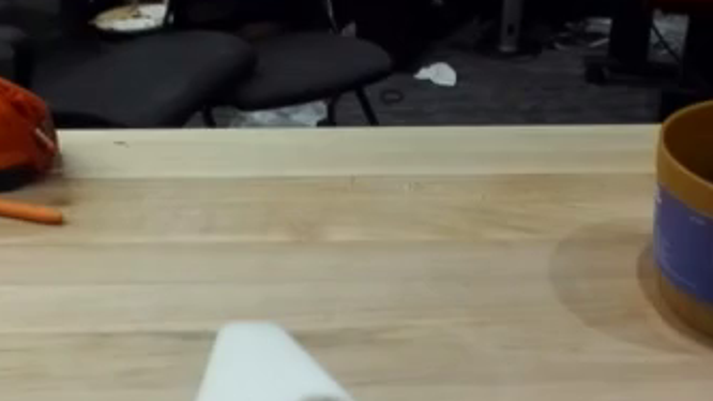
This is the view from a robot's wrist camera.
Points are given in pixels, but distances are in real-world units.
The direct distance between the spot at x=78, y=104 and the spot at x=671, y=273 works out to 1.5 m.
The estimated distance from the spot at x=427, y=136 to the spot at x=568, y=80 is 2.5 m.
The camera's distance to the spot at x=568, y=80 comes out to 3.0 m.
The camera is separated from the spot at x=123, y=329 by 0.5 m.
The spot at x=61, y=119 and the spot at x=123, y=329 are 1.3 m apart.
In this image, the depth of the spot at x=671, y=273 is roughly 0.4 m.
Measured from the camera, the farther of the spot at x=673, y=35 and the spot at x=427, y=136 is the spot at x=673, y=35.
